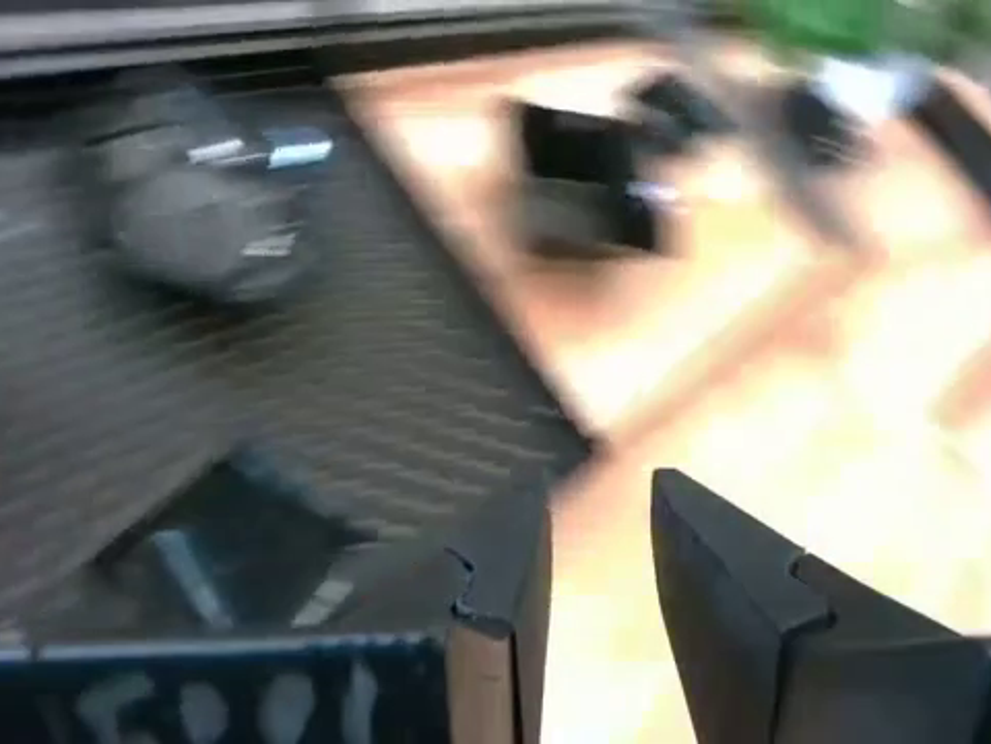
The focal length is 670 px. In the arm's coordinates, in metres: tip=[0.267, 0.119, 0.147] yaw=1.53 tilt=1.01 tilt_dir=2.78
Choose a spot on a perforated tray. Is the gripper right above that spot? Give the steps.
Perforated tray: pixel (73, 385)
Going straight down, the gripper lands at: (386, 659)
Error right in the picture: about -0.115 m
Error up in the picture: about 0.074 m
Picture right, in the arm's axes = (cos(yaw), sin(yaw)) = (cos(1.53), sin(1.53)) = (0.041, 0.999)
Picture up, in the arm's axes = (-sin(yaw), cos(yaw)) = (-0.999, 0.041)
Move = error right * picture right + error up * picture up = -0.115 * (0.041, 0.999) + 0.074 * (-0.999, 0.041) = (-0.079, -0.112) m
Goal = tip + move = (0.267, 0.119) + (-0.079, -0.112) = (0.188, 0.007) m
Distance to move = sqrt((-0.079)^2 + (-0.112)^2) = 0.137 m
Lined up (within 0.02 m)? 0.137 >= 0.02, so no
